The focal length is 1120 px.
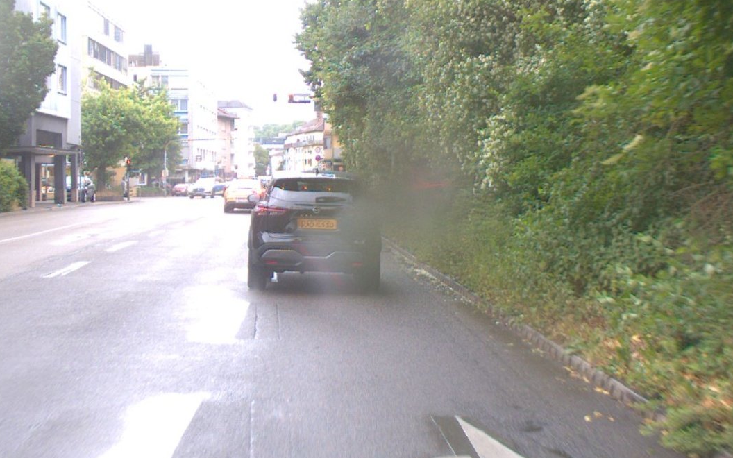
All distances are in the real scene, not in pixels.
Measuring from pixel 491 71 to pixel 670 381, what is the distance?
25.2 ft

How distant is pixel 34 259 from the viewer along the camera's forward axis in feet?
66.3

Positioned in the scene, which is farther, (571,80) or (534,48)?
(534,48)

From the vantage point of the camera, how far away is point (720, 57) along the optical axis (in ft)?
22.7

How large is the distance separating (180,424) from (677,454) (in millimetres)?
2998

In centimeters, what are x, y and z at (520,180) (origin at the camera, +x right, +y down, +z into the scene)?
(176, -53, 1286)

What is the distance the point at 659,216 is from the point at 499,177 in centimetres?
309

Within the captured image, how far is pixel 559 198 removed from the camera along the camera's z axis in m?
11.5

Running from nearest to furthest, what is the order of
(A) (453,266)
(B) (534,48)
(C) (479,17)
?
(B) (534,48) → (A) (453,266) → (C) (479,17)

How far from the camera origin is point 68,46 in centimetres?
6302

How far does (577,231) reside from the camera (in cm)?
1144

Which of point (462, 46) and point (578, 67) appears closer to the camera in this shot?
point (578, 67)

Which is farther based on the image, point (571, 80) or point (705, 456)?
point (571, 80)

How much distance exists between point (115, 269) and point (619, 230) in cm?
1000

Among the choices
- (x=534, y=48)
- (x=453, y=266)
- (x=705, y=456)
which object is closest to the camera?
(x=705, y=456)

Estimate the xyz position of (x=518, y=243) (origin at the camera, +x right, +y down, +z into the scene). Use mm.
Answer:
(1588, 144, 11714)

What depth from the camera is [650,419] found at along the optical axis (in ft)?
23.7

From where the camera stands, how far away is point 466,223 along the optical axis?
18838 mm

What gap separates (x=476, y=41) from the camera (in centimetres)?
1572

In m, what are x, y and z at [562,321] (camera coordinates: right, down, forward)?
(1.86, 0.84, 10.73)

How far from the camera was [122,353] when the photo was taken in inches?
386

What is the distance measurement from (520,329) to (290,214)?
4.00m

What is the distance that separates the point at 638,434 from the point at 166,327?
588cm
